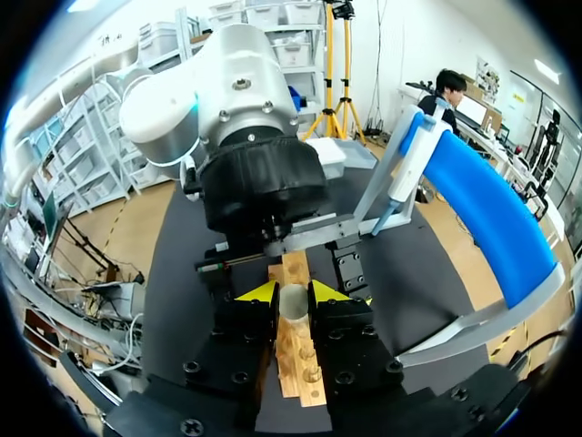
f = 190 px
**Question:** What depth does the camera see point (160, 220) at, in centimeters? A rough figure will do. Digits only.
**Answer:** 152

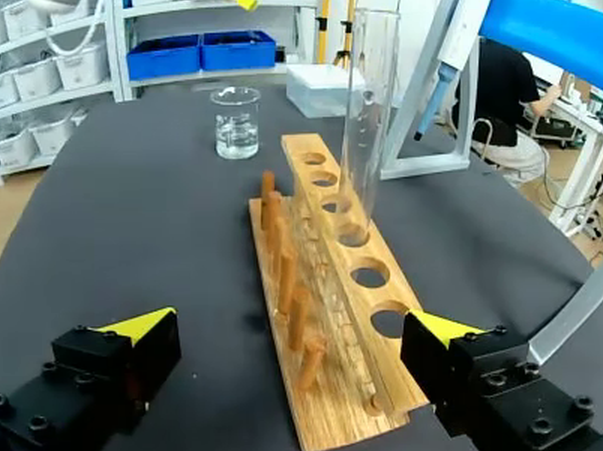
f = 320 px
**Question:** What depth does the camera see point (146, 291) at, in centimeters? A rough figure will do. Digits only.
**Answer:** 24

